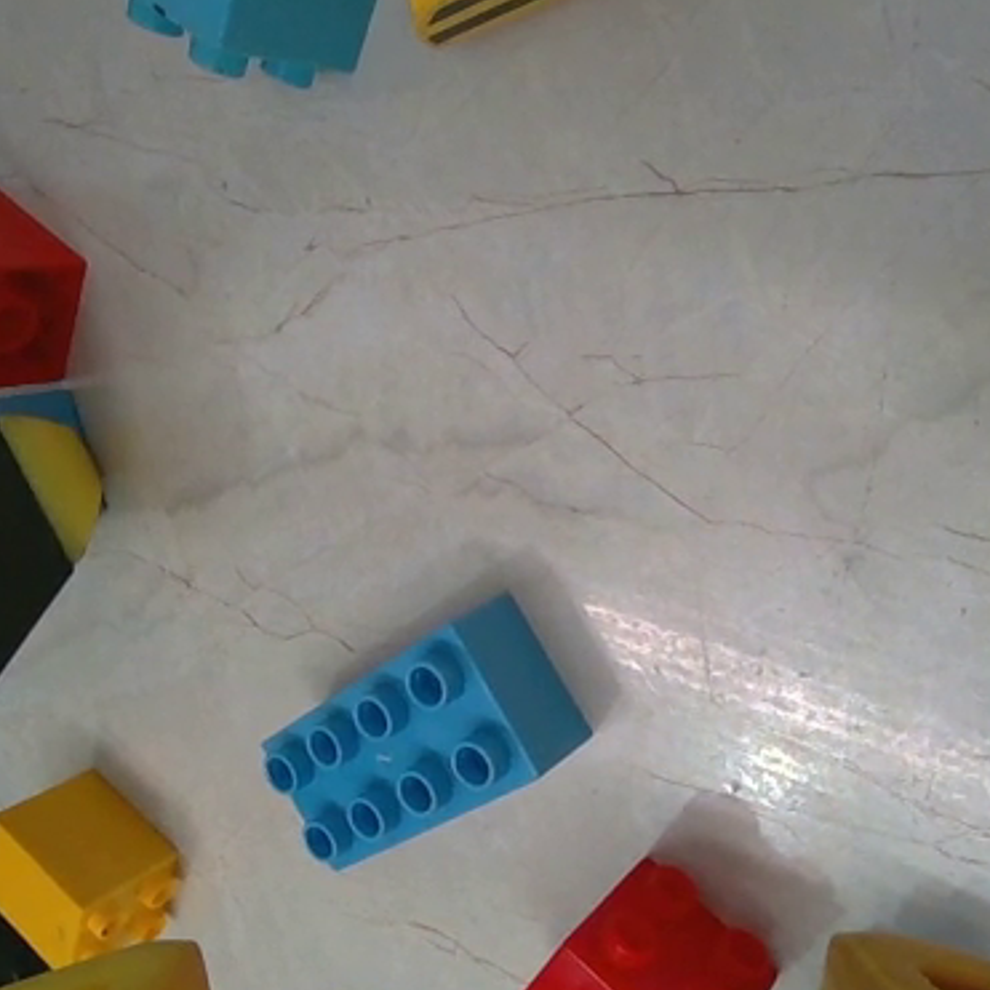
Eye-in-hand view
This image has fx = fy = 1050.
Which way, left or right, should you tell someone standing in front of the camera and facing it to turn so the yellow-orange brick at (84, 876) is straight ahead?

right

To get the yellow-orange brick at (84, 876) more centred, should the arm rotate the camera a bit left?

yes

